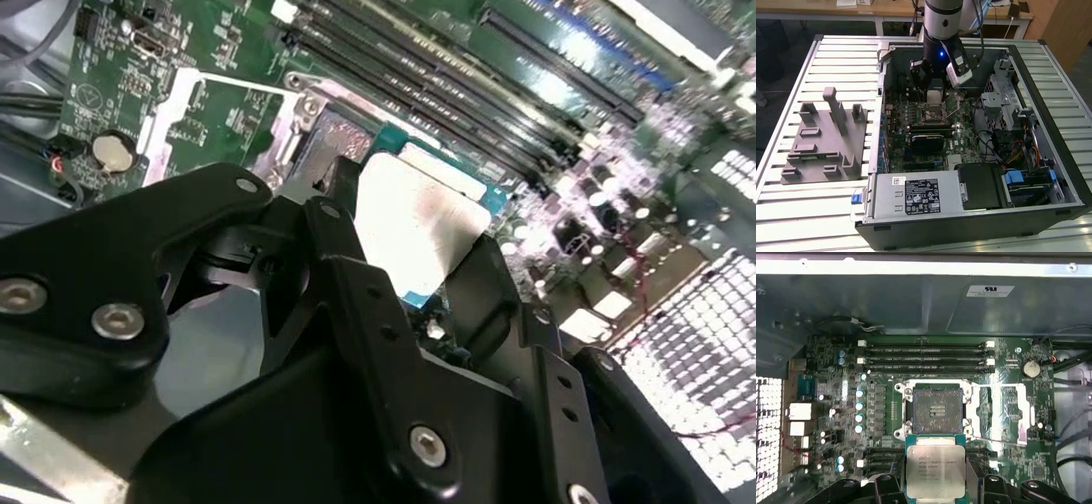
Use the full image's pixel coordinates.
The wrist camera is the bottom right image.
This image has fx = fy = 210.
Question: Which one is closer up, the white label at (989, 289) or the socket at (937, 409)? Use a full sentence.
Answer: Of the white label at (989, 289) and the socket at (937, 409), the shallower in depth is the white label.

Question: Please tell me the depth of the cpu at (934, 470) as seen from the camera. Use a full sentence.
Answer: Along the camera's viewing axis, the cpu at (934, 470) is 0.150 m out.

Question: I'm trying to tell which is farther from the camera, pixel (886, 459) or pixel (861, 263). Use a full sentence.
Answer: Measured from the camera, the farther of pixel (886, 459) and pixel (861, 263) is pixel (886, 459).

